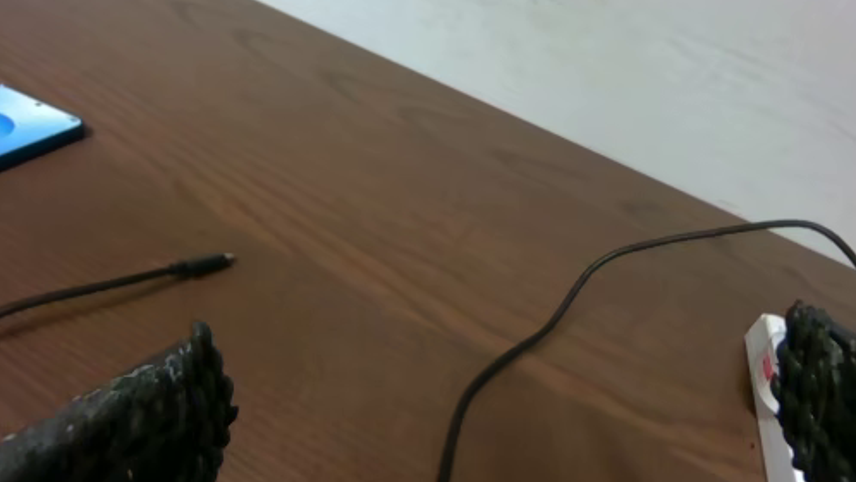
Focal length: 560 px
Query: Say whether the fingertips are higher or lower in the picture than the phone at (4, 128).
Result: Lower
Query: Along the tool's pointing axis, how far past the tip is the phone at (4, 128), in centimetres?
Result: 25.0 centimetres
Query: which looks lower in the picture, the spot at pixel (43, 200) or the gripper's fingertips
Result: The gripper's fingertips
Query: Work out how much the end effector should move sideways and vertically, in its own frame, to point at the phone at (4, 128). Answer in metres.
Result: Left: 0.303 metres, down: 0.045 metres
